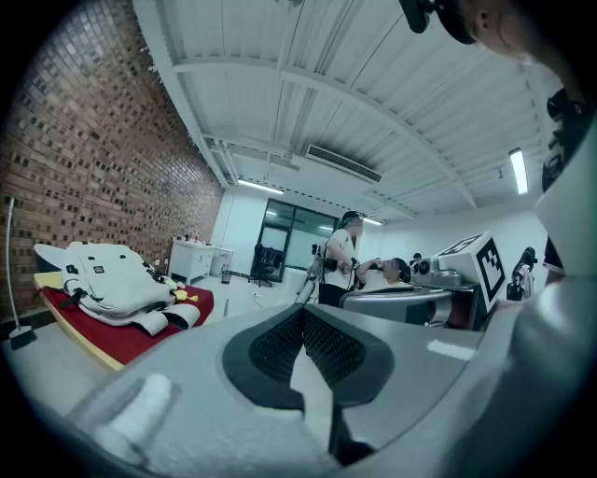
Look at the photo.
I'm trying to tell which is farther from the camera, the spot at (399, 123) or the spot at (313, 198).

spot at (313, 198)

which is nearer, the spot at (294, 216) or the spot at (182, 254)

spot at (182, 254)

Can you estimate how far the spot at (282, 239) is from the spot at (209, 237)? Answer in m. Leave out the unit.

2.16

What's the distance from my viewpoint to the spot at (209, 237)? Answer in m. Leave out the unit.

3.52

